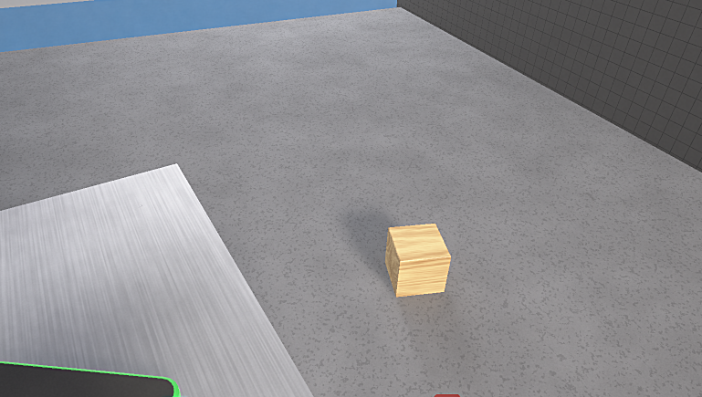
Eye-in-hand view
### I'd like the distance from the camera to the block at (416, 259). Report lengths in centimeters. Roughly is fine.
Around 28 centimeters

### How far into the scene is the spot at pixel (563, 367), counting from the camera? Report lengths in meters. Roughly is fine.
Around 0.26 meters

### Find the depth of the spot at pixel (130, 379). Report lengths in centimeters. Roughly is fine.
Around 23 centimeters

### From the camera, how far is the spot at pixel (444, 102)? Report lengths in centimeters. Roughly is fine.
Around 51 centimeters

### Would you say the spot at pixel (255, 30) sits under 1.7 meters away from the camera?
Yes

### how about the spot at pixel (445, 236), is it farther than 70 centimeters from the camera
No

